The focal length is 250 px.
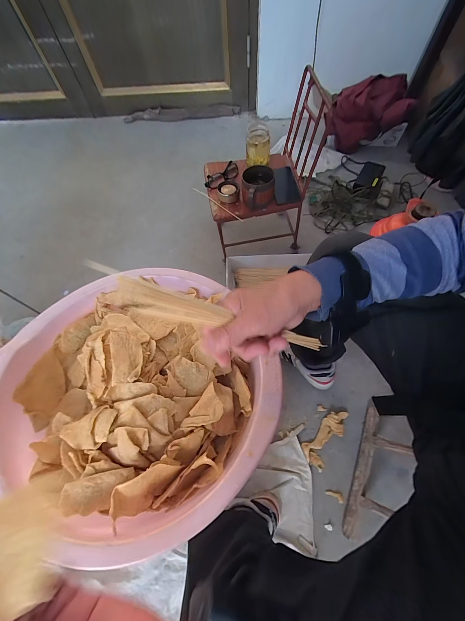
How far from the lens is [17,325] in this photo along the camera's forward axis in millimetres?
871

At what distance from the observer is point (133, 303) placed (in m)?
0.44

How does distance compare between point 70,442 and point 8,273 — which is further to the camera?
point 8,273

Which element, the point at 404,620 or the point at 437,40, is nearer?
the point at 404,620

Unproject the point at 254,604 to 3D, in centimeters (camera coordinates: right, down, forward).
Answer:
(1.4, 18.1, 15.2)

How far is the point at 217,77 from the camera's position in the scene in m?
1.22

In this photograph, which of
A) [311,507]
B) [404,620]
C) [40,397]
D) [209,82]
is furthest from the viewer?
[209,82]

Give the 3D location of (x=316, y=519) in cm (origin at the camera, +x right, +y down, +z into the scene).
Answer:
(20.4, 50.6, 59.7)

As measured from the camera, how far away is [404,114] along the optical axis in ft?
3.57

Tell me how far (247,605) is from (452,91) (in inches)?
47.18

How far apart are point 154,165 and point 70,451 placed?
1.22 m

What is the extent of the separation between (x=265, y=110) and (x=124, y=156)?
78.3 centimetres

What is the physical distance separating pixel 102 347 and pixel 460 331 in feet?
1.64

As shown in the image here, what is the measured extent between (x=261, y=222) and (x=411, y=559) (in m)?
0.93

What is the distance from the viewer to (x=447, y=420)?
12.21 inches

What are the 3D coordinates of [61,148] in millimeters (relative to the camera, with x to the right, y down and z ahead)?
(-874, -826, 1257)

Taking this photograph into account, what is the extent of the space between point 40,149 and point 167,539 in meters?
1.74

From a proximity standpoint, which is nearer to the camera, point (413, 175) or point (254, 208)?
point (254, 208)

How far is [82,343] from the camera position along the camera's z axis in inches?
16.64

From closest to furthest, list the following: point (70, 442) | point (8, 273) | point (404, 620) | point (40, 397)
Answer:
1. point (404, 620)
2. point (70, 442)
3. point (40, 397)
4. point (8, 273)

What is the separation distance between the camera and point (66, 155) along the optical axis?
1234 millimetres

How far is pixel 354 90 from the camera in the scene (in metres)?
1.09

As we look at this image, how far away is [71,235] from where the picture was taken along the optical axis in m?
1.08
